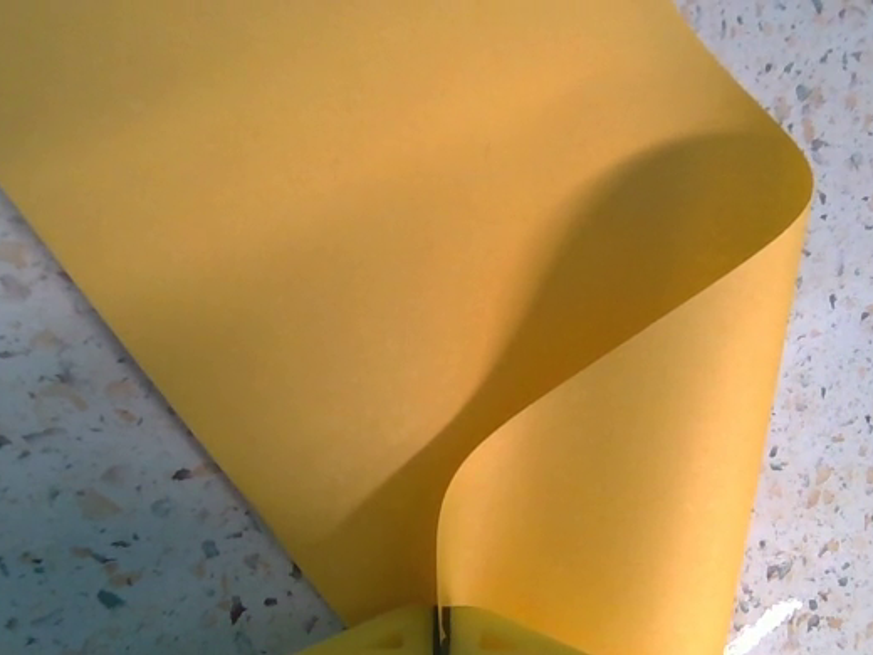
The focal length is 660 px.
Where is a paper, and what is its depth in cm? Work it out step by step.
Position in the image: (447, 261)
Edge pixels: (36, 231), (776, 373)
Span in pixels = √((776 − 36)² + (373 − 231)²) = 754 px
Real span ≈ 11.1 cm
Distance = focal length × real span / span in pixels = 660 × 11.1 / 754 = 9.7 cm
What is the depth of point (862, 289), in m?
0.123
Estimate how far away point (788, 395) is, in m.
0.118
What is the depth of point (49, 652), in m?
0.078
